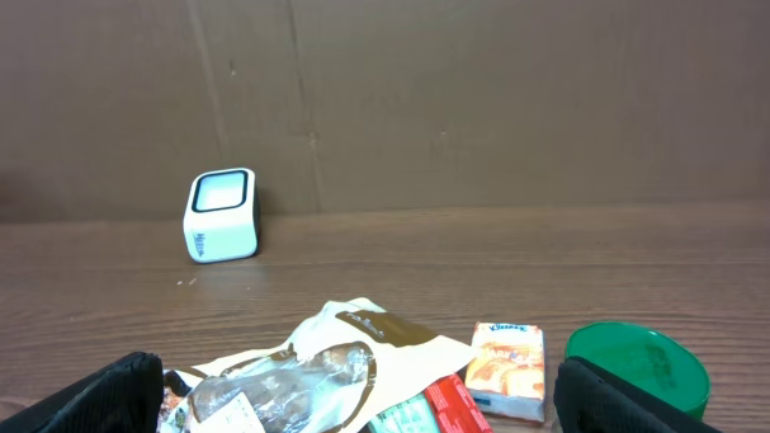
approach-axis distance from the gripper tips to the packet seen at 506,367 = 15.5 centimetres
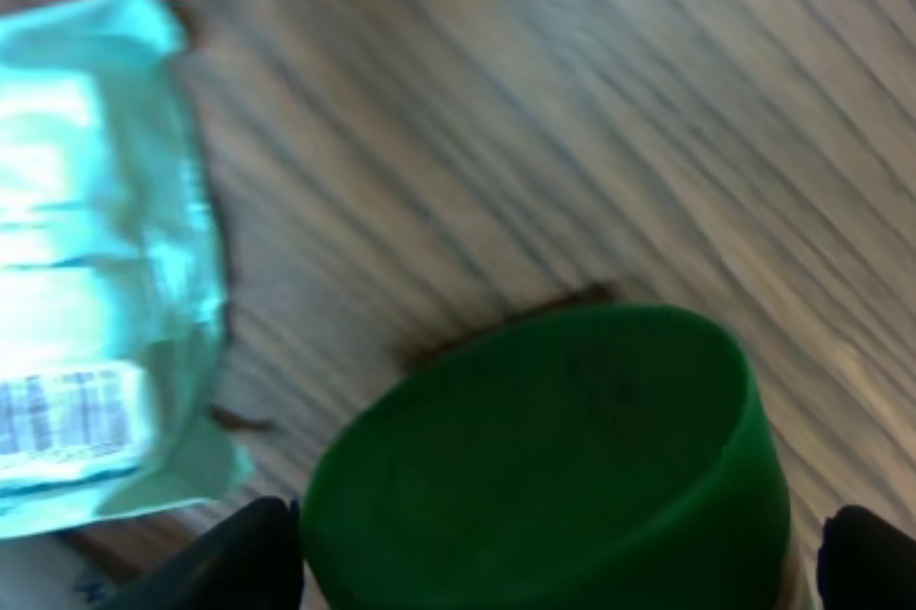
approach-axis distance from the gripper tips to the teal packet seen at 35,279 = 1.8 centimetres
